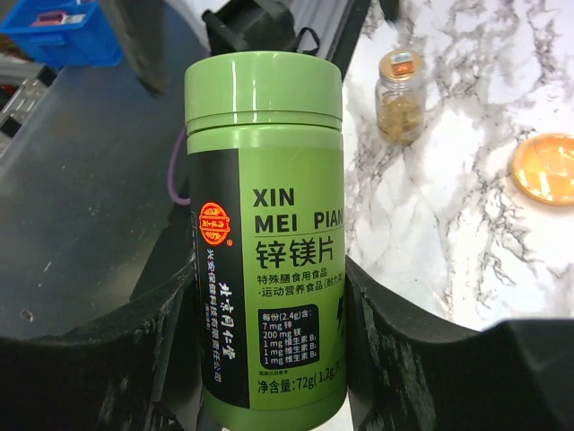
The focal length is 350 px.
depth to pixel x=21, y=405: 46 mm
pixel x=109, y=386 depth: 61 mm
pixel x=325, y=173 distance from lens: 97 mm
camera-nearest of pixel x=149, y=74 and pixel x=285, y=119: Pixel x=285, y=119
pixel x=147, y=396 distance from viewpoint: 76 mm
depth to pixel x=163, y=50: 141 mm
